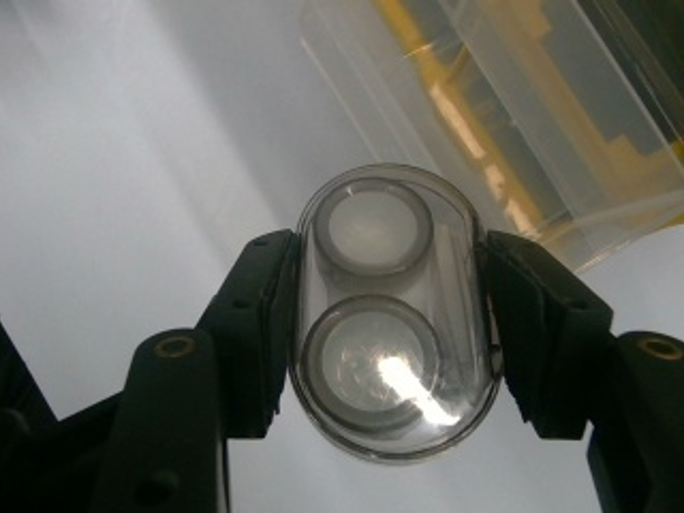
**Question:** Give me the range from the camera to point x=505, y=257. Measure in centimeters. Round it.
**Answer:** 9 cm

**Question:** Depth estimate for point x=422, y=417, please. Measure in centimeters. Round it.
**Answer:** 7 cm

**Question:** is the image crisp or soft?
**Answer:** It's rather soft and grainy, with fine detail blurred.

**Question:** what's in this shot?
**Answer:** A black two-fingered gripper holds a clear oval item with two round shapes in it over a pale grey surface, with a clear plastic container with yellow parts at the upper right.

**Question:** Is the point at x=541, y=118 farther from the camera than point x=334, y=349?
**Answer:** Yep

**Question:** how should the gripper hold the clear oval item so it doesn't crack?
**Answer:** Gently, with even light pressure

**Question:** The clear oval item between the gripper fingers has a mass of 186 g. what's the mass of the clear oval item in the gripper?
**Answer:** Its mass is 186 g.

